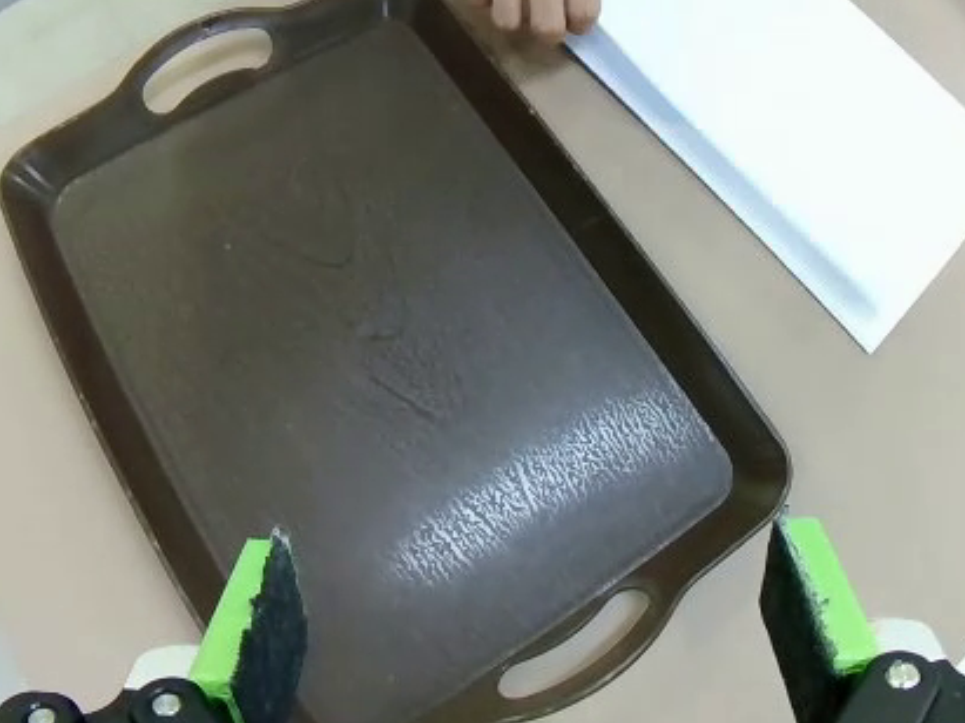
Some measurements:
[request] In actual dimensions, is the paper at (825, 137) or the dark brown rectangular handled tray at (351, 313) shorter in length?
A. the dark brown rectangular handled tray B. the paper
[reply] B
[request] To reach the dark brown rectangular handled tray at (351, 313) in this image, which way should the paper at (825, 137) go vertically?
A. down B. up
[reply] A
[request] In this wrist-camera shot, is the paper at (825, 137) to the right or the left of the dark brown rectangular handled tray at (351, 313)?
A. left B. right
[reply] B
